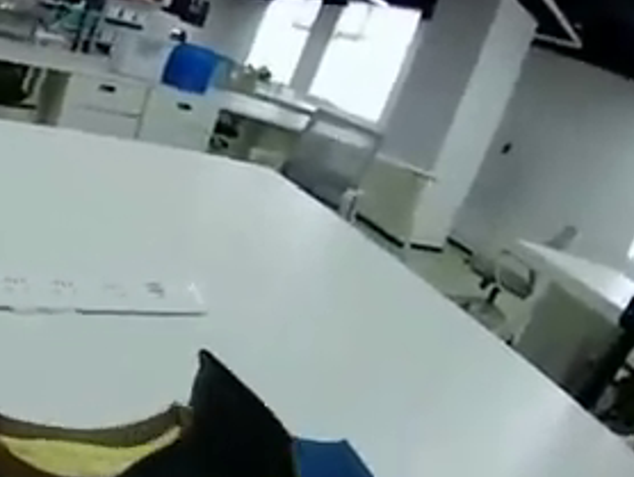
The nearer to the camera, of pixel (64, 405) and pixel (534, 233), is pixel (64, 405).
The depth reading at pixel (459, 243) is 4.9 m.
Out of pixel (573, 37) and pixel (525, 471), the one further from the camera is pixel (573, 37).
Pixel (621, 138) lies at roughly 3.9 m from the camera.
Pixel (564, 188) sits 4.2 m from the camera.
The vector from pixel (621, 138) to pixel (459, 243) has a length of 2.0 m.
